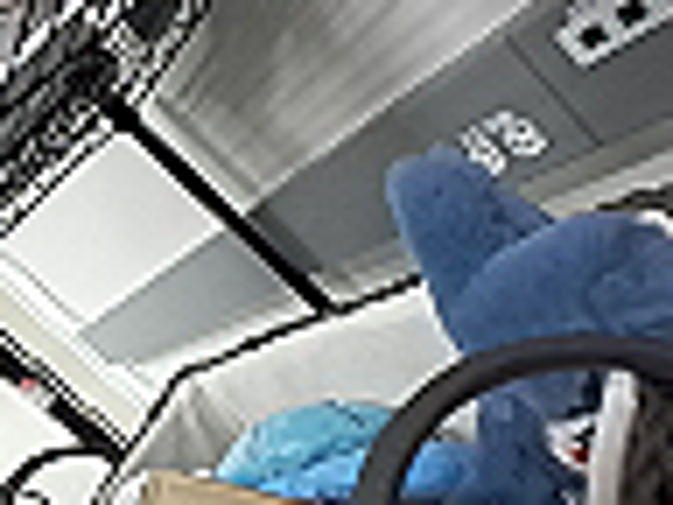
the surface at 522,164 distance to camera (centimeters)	55.1
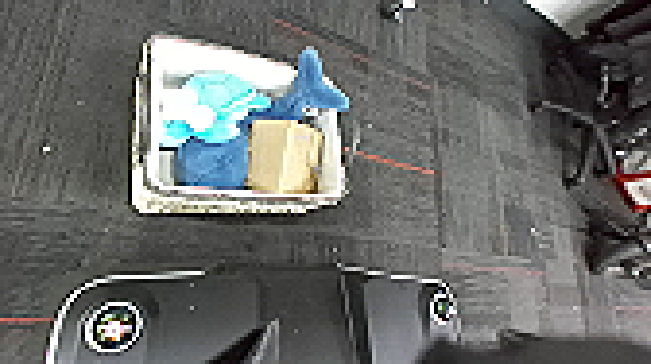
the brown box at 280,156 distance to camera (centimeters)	65.1
